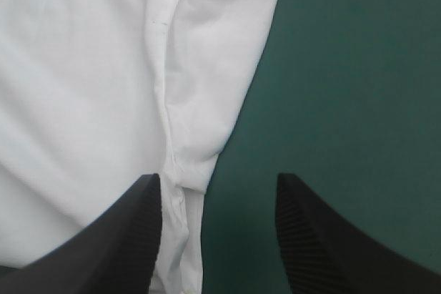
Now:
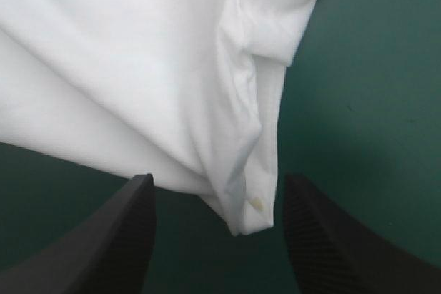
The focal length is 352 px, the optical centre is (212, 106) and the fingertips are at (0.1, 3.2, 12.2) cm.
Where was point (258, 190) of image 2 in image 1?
[190, 284]
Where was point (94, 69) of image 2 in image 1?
[79, 203]
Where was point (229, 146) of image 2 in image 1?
[169, 245]
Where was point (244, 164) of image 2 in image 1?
[179, 258]
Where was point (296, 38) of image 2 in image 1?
[208, 178]
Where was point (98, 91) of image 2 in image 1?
[82, 216]
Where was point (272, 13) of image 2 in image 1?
[193, 163]
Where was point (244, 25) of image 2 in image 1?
[177, 171]
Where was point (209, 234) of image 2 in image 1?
out of view
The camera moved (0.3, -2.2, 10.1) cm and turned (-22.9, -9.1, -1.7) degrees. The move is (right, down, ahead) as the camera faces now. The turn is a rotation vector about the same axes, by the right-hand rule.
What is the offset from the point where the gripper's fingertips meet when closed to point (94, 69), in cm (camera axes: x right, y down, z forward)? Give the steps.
Match in image 1: (79, 203)
Lens distortion: small
Corrected for the turn = (79, 203) rotated by (22.9, 9.1, 1.7) degrees = (142, 55)
Disparity in x = 142 - 94 = 48 px
Pixels from centre = 142 - 212 = -70 px
Depth = (focal length · move right - pixels from centre · move ahead) / disparity = (352 · 0.3 - (-70) · 10.1) / 48 = (105.6 - (-707)) / 48 = 812.6 / 48 = 16.9 cm
Right of the camera = (x - centre x) · depth / focal length = (94 - 212) · 16.9 / 352 = -5.7 cm
Down from the camera = (y - centre y) · depth / focal length = (69 - 106) · 16.9 / 352 = -1.8 cm
From the fingertips = (right, down, depth) - fingertips = (-5.7, -1.8, 16.9) - (0.1, 3.2, 12.2) = (-5.8, -5.0, 4.7) cm
Between the fingers? no
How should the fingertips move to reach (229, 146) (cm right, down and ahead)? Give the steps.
Match in image 1: (169, 245)
Lens distortion: small
Corrected for the turn = (169, 245) rotated by (22.9, 9.1, 1.7) degrees = (225, 97)
Disparity in y = 97 - 146 = -49 px
Pixels from centre = 97 - 106 = -9 px
Depth = (focal length · move down - pixels from centre · move ahead) / disparity = (352 · (-2.2) - (-9) · 10.1) / (-49) = (-774.4 - (-90.9)) / (-49) = -683.5 / (-49) = 13.9 cm
Right of the camera = (x - centre x) · depth / focal length = (229 - 212) · 13.9 / 352 = 0.7 cm
Down from the camera = (y - centre y) · depth / focal length = (146 - 106) · 13.9 / 352 = 1.6 cm
From the fingertips = (right, down, depth) - fingertips = (0.7, 1.6, 13.9) - (0.1, 3.2, 12.2) = (0.6, -1.6, 1.7) cm
Between the fingers? no
